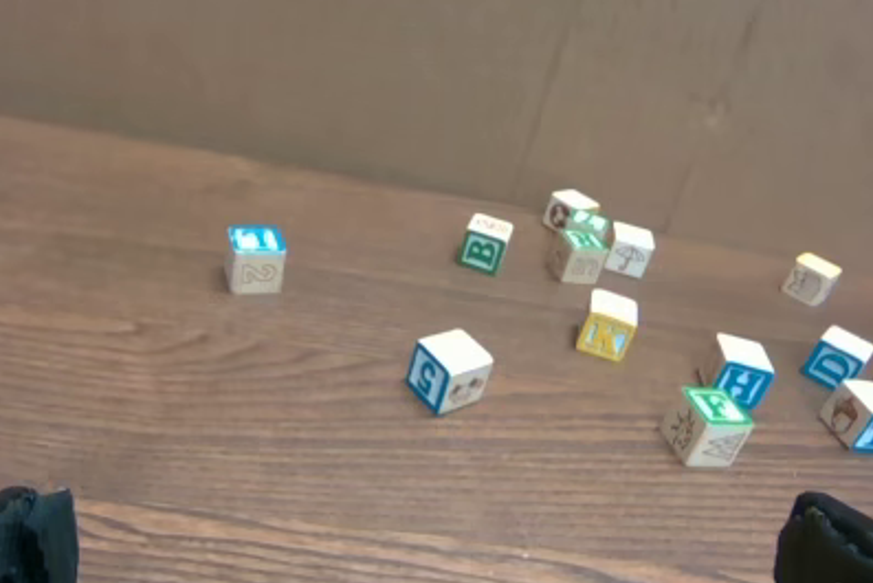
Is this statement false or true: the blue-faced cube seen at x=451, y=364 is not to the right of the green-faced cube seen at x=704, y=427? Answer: True
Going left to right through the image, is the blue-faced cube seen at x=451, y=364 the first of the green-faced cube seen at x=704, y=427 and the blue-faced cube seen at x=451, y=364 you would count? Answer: Yes
